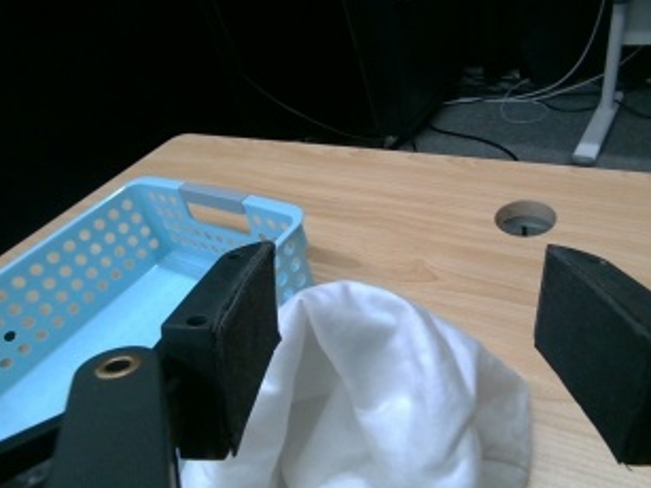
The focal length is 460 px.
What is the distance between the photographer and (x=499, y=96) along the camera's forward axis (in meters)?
1.89

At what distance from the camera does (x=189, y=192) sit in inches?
15.53

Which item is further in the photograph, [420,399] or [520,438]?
[520,438]

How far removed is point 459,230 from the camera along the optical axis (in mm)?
389

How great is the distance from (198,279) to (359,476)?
277 mm

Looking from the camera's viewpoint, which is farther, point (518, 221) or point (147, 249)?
point (147, 249)

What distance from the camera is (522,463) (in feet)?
0.73

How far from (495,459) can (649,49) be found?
202.9 centimetres

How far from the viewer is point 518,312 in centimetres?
30.8

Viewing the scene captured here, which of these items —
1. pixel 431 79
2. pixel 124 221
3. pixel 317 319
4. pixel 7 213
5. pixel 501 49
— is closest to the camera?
pixel 317 319

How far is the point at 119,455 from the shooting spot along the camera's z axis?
0.167ft

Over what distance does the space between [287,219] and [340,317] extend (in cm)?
16.4

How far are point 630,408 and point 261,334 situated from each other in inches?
2.47

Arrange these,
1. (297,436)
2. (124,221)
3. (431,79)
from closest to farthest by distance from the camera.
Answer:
(297,436) < (124,221) < (431,79)

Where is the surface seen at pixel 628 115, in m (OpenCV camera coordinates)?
(1.075, -0.456, 1.535)

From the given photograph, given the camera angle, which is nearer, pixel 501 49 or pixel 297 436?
pixel 297 436

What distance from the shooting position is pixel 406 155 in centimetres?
50.6

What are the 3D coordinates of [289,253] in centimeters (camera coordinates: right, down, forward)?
(-2.3, 0.6, 31.6)

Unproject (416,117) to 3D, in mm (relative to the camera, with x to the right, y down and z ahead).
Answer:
(343, -471, 1696)

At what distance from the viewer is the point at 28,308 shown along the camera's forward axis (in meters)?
0.39

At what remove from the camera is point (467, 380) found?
18.2 cm

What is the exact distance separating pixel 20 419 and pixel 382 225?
1.048 feet

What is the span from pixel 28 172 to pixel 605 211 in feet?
3.95
